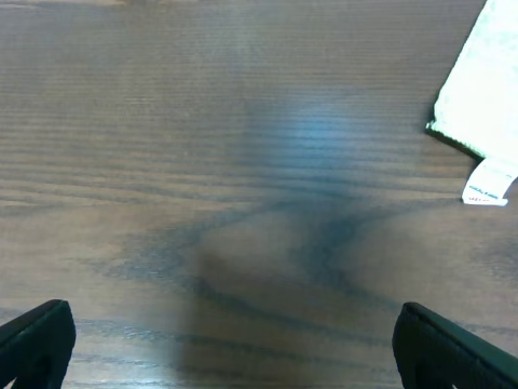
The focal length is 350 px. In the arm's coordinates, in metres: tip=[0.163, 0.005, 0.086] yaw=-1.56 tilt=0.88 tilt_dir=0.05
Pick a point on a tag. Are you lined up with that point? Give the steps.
Tag: pixel (494, 174)
Spot straight below the gripper: (236, 335)
Error right in the image ≈ 0.158 m
Error up in the image ≈ 0.092 m
Image right, in the arm's axes = (cos(yaw), sin(yaw)) = (cos(-1.56), sin(-1.56)) = (0.011, -1.000)
Image up, in the arm's axes = (-sin(yaw), cos(yaw)) = (1.000, 0.011)
Move = error right × image right + error up × image up = 0.158 × (0.011, -1.000) + 0.092 × (1.000, 0.011) = (0.094, -0.157) m
Target = tip + move = (0.163, 0.005) + (0.094, -0.157) = (0.257, -0.152) m
Length of the move = √(0.094² + (-0.157)²) = 0.183 m
Lined up (within 0.02 m)? 0.183 ≥ 0.02, so no
